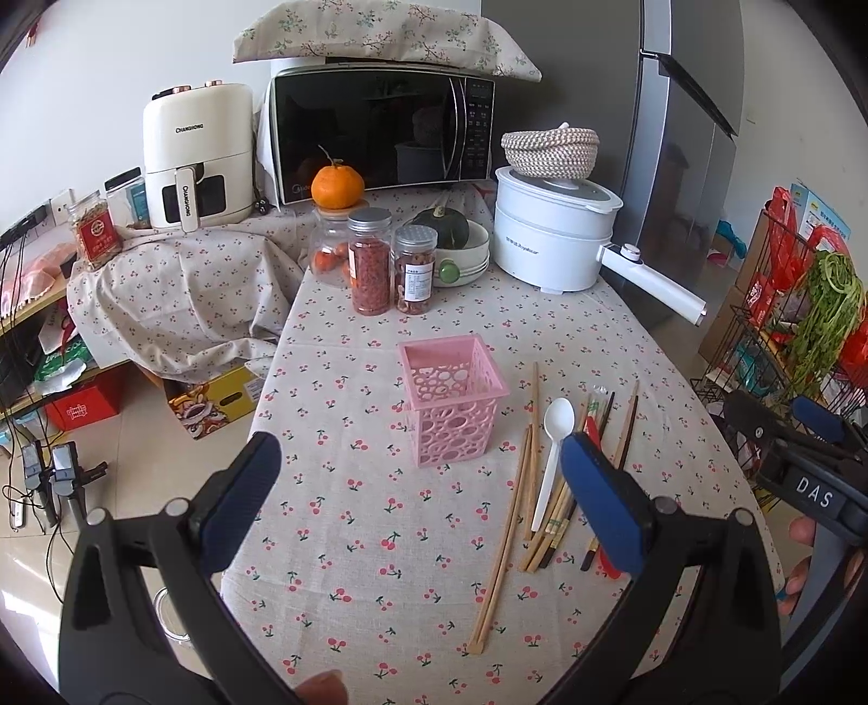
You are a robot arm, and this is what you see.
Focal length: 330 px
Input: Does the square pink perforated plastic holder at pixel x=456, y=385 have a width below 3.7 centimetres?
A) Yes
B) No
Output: B
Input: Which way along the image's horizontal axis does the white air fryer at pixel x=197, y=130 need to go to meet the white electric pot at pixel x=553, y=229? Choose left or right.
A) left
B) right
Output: B
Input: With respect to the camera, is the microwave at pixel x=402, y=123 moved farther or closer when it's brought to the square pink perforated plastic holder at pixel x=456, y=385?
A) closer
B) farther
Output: A
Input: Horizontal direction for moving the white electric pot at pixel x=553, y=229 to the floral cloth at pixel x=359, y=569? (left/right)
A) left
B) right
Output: A
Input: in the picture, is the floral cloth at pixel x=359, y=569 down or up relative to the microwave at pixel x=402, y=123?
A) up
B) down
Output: B
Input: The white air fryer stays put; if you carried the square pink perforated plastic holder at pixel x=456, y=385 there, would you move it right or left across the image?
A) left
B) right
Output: A
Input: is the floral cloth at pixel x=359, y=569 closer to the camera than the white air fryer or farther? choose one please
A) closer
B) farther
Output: A
